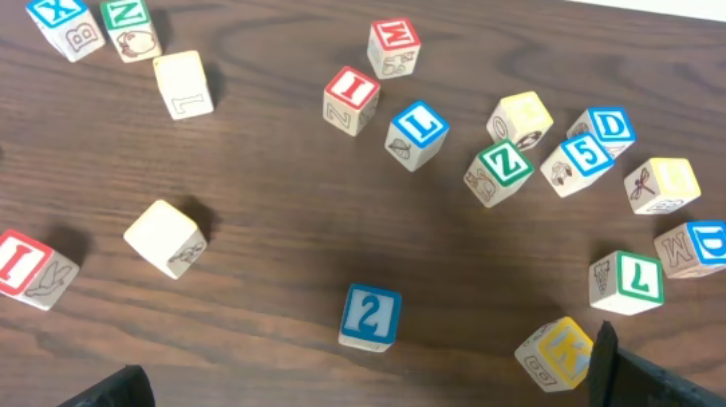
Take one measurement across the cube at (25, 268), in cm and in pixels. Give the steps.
Actual size ~ 3.0 cm
Opposite edges: (12, 296), (38, 243)
Size in pixels = sqrt((38 - 12)**2 + (296 - 243)**2) = 59 px
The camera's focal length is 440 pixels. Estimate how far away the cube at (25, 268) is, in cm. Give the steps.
Distance from the camera = focal length * actual size / size in pixels = 440 * 3.0 / 59 = 22.4 cm
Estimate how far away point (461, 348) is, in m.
0.269
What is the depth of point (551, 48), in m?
0.382
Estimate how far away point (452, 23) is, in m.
0.380
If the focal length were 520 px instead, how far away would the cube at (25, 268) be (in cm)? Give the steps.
Distance from the camera = focal length * actual size / size in pixels = 520 * 3.0 / 59 = 26.4 cm
